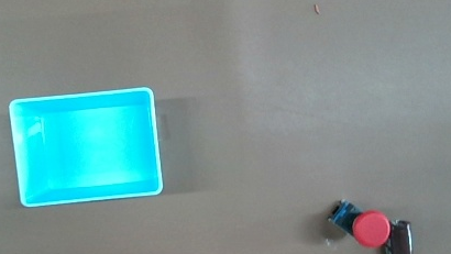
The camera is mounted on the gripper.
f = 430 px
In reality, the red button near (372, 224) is 4 cm wide.
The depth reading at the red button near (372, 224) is 44 cm.
